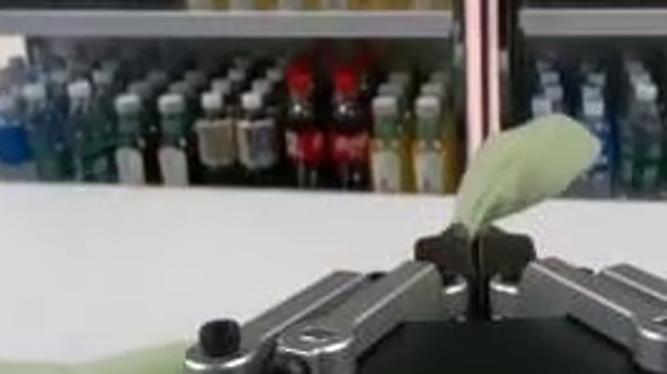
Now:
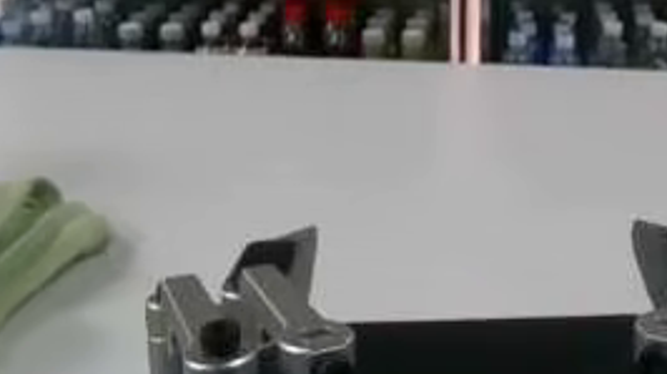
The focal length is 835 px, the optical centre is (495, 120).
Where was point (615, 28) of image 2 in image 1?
[648, 92]
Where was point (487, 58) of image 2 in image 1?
[509, 126]
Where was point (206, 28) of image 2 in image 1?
[208, 100]
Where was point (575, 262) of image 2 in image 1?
out of view
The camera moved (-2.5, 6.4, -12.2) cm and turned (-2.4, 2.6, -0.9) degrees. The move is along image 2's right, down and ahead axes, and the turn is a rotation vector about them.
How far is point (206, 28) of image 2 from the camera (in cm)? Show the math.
Match in image 1: (208, 100)
Lens distortion: small
Without the rotation = (208, 100) rotated by (2.4, -2.6, 0.9) degrees = (165, 59)
Shift in x = 165 - 206 = -41 px
Pixels from centre = 165 - 495 = -330 px
Depth = (focal length * move right - pixels from centre * move ahead) / shift = (835 * (-2.5) - (-330) * (-12.2)) / (-41) = (-2087.5 - 4026) / (-41) = -6113.5 / (-41) = 149.1 cm
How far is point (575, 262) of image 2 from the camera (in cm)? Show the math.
Match in image 1: out of view, so can't triangulate
Estimated depth ≈ 37.5 cm
